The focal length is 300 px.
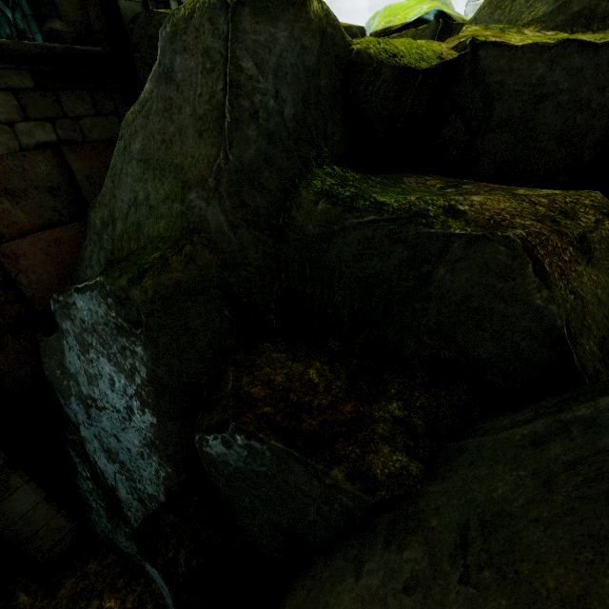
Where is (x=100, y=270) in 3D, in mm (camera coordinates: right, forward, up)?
(-2215, 3305, 367)

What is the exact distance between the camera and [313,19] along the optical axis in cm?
213

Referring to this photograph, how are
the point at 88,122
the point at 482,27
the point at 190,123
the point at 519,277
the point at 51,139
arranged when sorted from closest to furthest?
the point at 519,277
the point at 190,123
the point at 482,27
the point at 51,139
the point at 88,122

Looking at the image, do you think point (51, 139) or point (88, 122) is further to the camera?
point (88, 122)

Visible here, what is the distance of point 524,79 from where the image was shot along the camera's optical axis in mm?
2656

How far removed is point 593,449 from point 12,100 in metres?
5.38

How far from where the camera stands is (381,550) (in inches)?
58.6

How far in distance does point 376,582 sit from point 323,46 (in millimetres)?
3224

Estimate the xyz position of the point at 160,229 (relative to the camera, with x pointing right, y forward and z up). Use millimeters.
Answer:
(-1184, 2500, 613)

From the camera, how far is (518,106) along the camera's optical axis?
2.75m

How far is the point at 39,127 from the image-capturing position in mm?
3518

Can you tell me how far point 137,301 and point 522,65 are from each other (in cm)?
369

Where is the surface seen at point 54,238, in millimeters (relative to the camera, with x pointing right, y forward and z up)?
(-3118, 3801, 825)

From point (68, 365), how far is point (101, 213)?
163 centimetres

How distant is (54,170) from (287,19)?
11.2ft

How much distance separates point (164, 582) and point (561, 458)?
294 centimetres

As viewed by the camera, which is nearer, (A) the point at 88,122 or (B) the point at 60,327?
(B) the point at 60,327

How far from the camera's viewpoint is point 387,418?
1.83 meters

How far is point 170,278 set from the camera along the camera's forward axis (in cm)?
213

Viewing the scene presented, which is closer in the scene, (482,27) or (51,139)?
(482,27)

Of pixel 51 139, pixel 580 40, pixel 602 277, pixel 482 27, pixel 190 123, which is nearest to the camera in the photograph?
pixel 602 277

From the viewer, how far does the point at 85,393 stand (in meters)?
3.13

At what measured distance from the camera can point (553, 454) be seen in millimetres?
1092
